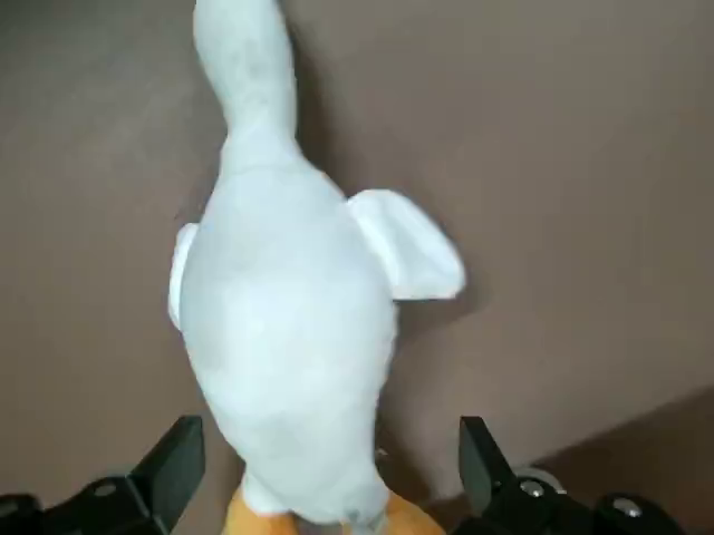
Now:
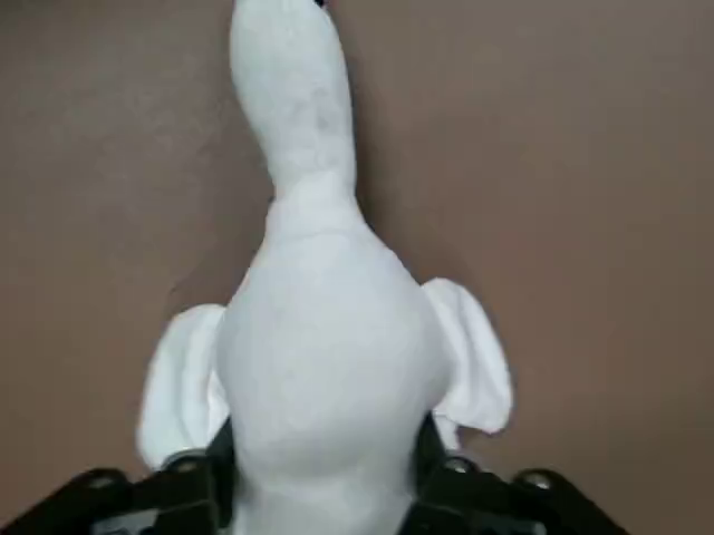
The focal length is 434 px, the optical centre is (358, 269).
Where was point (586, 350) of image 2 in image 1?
[509, 227]
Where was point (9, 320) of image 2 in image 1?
[64, 248]
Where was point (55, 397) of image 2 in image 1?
[105, 302]
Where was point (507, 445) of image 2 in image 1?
[450, 308]
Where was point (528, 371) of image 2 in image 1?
[463, 248]
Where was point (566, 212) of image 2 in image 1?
[484, 114]
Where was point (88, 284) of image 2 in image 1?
[116, 215]
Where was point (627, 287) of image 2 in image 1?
[541, 171]
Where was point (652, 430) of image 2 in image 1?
[569, 287]
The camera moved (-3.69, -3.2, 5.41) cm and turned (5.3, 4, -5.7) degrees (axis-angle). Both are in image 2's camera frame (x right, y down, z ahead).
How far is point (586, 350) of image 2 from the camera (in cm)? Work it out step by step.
Same point in image 1: (509, 227)
Lens distortion: small
Without the rotation = (509, 227) rotated by (-5.3, -4, 5.7) degrees = (477, 281)
Parallax in x = 477 − 586 = -109 px
Pixels from centre = 477 − 358 = 119 px
Depth = (focal length × move right − pixels from centre × move ahead) / parallax = (434 × (-3.69) − 119 × 5.41) / (-109) = (-1601.46 − 643.79) / (-109) = -2245.25 / (-109) = 20.6 cm
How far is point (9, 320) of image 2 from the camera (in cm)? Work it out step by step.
Same point in image 1: (64, 248)
Lens distortion: small
Without the rotation = (64, 248) rotated by (-5.3, -4, 5.7) degrees = (20, 256)
Parallax in y = 256 − 320 = -64 px
Pixels from centre = 256 − 269 = -13 px
Depth = (focal length × move down − pixels from centre × move ahead) / parallax = (434 × (-3.2) − (-13) × 5.41) / (-64) = (-1388.8 − (-70.33)) / (-64) = -1318.47 / (-64) = 20.6 cm
